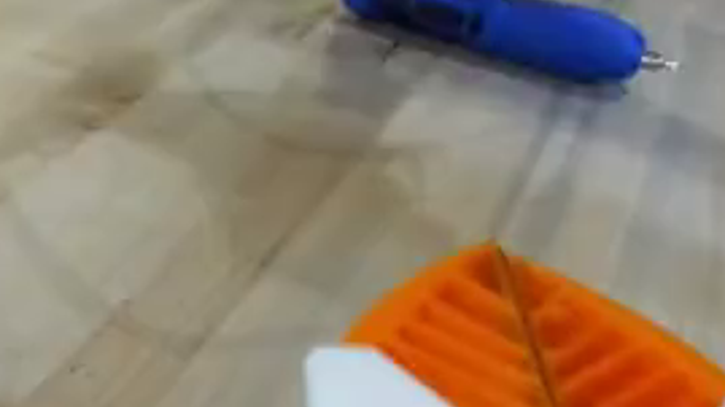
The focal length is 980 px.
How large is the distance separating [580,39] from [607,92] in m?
0.042

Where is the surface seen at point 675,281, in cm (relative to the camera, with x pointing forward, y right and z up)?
(50.1, 15.2, -3.9)

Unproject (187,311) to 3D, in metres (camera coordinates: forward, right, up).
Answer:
(0.427, -0.078, -0.048)

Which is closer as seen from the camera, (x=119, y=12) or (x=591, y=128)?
(x=591, y=128)

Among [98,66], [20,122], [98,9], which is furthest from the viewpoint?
[98,9]

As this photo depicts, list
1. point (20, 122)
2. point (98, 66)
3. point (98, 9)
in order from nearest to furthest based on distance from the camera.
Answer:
point (20, 122), point (98, 66), point (98, 9)

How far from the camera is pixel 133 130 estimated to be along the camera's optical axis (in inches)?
21.61

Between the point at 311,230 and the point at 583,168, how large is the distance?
179mm

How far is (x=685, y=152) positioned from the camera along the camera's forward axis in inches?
24.24

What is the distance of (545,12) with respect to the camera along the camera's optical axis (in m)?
0.664

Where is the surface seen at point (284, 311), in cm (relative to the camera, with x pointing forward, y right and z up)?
(43.7, -3.5, -4.8)

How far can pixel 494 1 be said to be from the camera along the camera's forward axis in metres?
0.671

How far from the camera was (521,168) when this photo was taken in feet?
1.880

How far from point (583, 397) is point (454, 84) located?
1.715 feet

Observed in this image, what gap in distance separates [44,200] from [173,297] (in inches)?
3.87

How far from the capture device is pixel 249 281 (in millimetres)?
451

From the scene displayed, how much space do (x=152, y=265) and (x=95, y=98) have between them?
0.538 feet

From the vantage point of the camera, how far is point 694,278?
50.6cm

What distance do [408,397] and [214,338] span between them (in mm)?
301

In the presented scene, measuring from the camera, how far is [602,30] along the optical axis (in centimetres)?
65.3

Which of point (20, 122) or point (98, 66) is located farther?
point (98, 66)

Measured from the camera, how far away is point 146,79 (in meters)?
0.600
